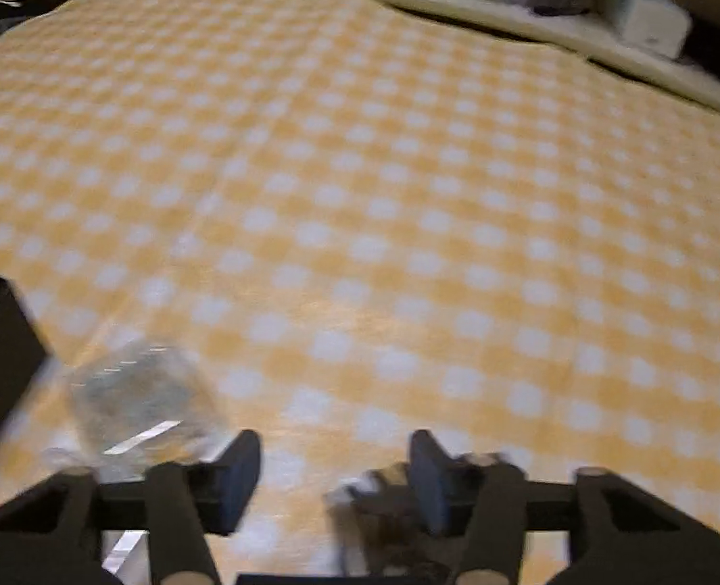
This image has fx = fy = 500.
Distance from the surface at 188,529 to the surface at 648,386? 29.9 centimeters
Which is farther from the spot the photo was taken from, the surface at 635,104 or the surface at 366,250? the surface at 635,104
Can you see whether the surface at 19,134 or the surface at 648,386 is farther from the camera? the surface at 19,134
